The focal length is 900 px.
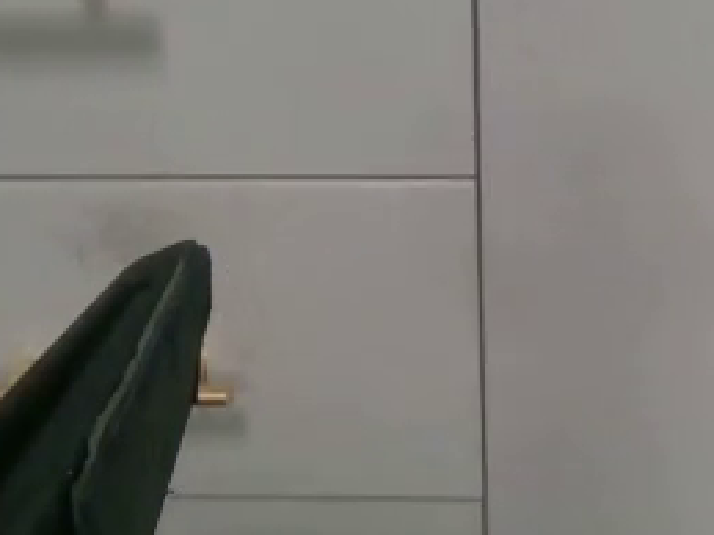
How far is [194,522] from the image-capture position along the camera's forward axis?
608 mm

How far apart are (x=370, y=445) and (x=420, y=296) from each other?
4.88 inches

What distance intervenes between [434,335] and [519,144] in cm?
12.5

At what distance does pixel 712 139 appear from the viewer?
0.390 meters

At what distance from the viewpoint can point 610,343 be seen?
1.548ft

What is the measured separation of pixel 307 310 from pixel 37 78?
0.544 ft

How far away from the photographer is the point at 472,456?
0.540 m

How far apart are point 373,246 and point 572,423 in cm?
16.8

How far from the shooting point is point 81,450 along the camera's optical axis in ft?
0.303

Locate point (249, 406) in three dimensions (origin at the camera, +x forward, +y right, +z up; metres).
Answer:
(0.533, -0.060, -0.081)

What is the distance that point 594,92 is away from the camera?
38.2cm

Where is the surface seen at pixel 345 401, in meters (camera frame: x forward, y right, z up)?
(0.521, -0.005, -0.077)

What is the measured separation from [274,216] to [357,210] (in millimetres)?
40

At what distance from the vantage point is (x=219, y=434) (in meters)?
0.549

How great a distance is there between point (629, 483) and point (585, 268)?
0.178m

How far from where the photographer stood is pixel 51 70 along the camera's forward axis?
40.7cm

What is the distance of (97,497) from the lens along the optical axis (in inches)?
3.62

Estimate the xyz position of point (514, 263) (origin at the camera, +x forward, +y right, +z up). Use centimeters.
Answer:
(44.4, 7.9, 0.2)
